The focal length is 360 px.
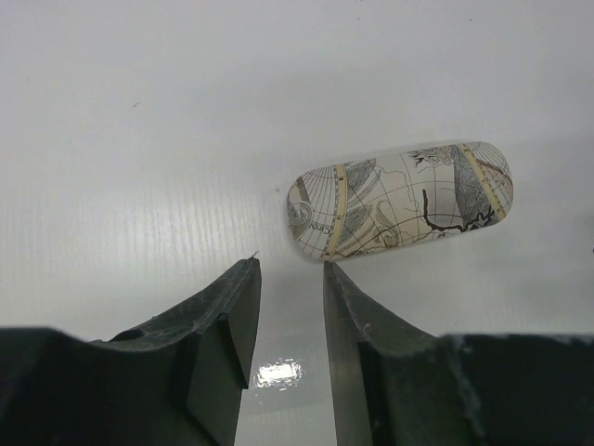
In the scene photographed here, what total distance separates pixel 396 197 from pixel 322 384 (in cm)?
13.4

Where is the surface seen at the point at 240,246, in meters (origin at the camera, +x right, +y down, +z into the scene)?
(-0.042, 0.013, 0.244)

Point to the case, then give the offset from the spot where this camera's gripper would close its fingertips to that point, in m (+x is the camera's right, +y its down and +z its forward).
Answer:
[398, 200], offset (0.064, -0.033, 0.078)

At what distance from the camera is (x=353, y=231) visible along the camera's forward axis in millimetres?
226

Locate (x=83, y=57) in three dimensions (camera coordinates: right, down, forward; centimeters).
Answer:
(-14.9, -11.5, 24.1)

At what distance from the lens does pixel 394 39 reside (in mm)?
274

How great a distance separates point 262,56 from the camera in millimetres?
258

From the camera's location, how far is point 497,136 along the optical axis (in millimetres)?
278

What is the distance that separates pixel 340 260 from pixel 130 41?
209mm

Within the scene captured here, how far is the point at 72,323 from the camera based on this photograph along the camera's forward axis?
0.743 feet

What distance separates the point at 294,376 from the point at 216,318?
17.8 centimetres

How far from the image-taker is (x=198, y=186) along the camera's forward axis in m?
0.24

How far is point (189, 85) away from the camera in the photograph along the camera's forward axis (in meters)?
0.25

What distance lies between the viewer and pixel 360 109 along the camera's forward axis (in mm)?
265

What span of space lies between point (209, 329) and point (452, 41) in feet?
0.97

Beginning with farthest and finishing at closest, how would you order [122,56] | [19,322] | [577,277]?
[577,277] > [122,56] > [19,322]

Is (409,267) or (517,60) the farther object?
(517,60)

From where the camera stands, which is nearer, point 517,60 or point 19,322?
point 19,322
